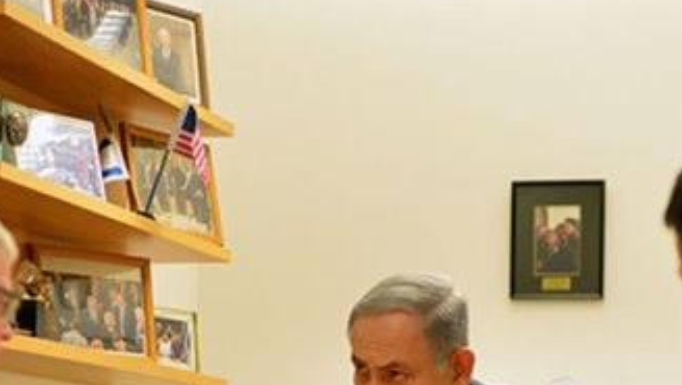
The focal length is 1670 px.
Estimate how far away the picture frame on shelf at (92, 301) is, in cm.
403.5
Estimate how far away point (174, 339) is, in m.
4.742
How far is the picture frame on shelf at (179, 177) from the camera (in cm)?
433.2
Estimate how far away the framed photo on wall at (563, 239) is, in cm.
507.0
